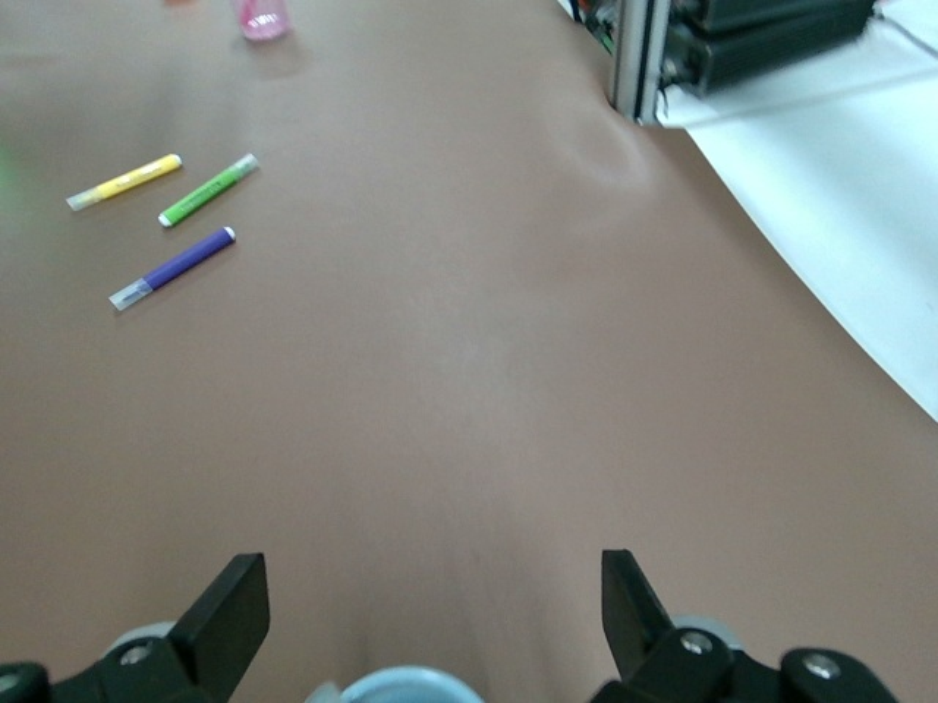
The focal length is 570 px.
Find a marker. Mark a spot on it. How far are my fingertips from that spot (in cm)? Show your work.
Where the fingertips would meet: at (435, 560), depth ≈ 16.4 cm
Marker: at (223, 237), depth ≈ 57.2 cm
Forward = object depth - fingertip depth = 57.2 - 16.4 = 40.8 cm
Right of the fingertips ≈ -24.2 cm
Down from the fingertips ≈ -17.7 cm
Distance = √(forward² + right² + down²) = √(40.8² + (-24.2)² + (-17.7)²) = 50.6 cm
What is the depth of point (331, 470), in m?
0.403
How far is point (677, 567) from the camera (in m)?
0.336
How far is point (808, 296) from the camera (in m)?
0.454
